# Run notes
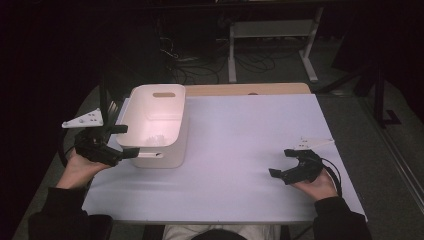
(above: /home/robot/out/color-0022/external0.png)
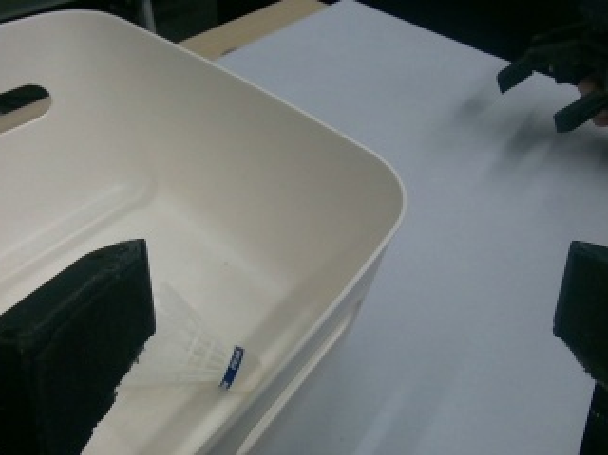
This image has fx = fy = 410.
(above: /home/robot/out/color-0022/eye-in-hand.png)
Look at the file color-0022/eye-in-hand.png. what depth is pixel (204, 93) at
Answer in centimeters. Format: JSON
{"result_cm": 25.1}
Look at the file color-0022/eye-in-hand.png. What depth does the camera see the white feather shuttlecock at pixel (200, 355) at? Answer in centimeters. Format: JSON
{"result_cm": 27.2}
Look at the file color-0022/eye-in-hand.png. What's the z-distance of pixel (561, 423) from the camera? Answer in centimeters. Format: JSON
{"result_cm": 26.5}
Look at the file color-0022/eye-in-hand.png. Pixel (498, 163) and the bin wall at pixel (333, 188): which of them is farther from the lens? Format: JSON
{"result": "pixel (498, 163)"}
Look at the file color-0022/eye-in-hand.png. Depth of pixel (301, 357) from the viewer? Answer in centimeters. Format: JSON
{"result_cm": 14.2}
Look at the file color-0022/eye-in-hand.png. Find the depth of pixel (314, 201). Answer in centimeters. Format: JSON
{"result_cm": 24.5}
